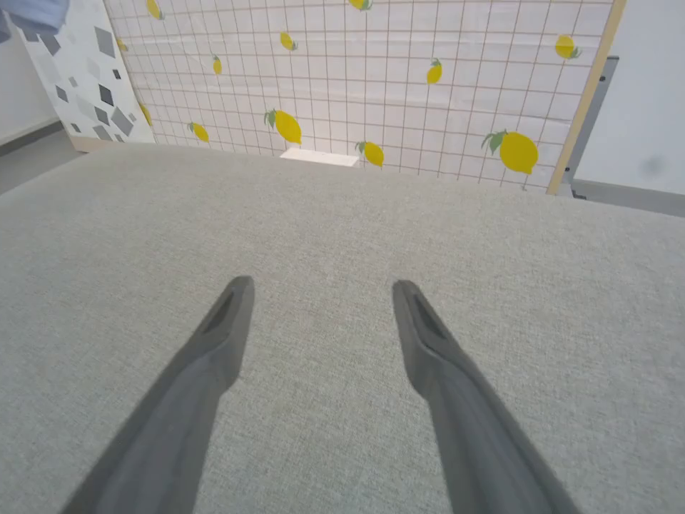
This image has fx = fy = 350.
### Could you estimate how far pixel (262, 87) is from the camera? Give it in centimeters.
About 93.1cm

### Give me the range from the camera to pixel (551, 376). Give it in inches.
About 8.0in

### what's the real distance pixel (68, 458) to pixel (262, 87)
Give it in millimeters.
About 950mm

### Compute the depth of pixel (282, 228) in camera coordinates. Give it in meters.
About 0.314m

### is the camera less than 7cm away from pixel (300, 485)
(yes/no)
No

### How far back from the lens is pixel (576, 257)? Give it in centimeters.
About 28.5cm

